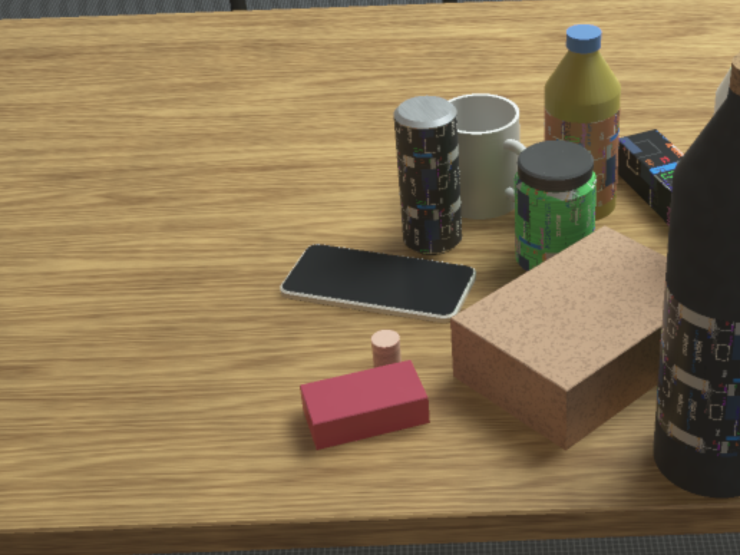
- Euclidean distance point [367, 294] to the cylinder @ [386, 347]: 109 mm
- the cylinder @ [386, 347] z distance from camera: 992 mm
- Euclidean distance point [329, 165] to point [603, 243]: 346 mm
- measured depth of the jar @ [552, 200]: 1050 mm
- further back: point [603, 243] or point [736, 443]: point [603, 243]
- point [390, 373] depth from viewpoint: 977 mm
